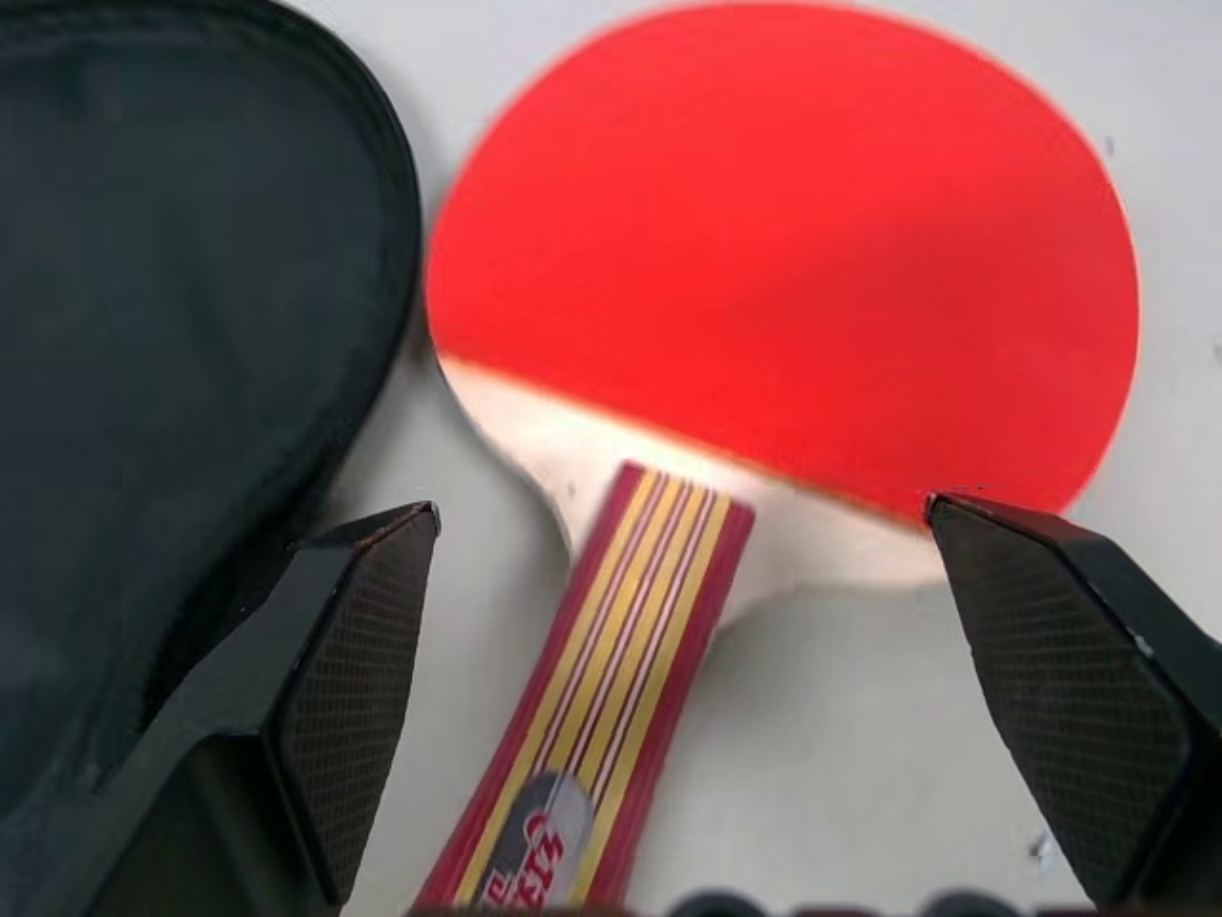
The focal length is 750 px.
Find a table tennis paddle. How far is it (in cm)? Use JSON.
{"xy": [783, 268], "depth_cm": 17.7}
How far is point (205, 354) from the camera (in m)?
0.18
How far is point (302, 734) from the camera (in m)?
0.06
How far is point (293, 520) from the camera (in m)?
0.16
